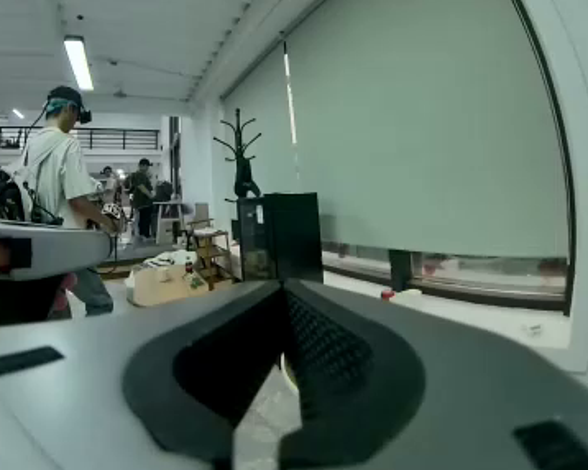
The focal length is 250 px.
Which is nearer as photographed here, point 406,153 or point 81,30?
point 406,153

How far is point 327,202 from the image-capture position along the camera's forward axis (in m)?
1.819

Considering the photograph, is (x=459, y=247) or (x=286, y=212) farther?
(x=286, y=212)

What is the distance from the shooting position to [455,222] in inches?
43.37

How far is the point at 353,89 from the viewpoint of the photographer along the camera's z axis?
54.83 inches

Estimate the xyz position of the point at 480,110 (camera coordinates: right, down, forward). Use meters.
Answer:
(0.852, -0.501, 0.865)

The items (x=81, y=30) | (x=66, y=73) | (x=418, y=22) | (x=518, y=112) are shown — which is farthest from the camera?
(x=66, y=73)

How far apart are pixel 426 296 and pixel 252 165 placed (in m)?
2.148

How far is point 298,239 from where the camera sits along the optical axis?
1521 mm

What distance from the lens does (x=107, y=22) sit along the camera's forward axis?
1.509 metres

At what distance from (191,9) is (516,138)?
276.0 centimetres

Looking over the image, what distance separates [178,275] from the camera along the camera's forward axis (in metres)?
1.934

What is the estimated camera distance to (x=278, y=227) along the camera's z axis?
1.426 m

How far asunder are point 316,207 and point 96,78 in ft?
12.023

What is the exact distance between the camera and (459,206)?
42.13 inches

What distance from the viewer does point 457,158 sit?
101.6cm

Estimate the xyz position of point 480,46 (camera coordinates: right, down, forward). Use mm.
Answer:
(874, -785, 751)

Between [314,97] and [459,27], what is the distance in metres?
1.135

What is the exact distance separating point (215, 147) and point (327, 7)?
241.2 cm

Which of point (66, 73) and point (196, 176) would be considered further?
point (196, 176)

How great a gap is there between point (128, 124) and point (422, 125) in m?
7.877

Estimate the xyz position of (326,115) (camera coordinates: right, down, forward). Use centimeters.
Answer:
(24.0, -85.2, 164.6)

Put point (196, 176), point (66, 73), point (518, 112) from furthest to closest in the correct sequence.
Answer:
point (196, 176) > point (66, 73) > point (518, 112)
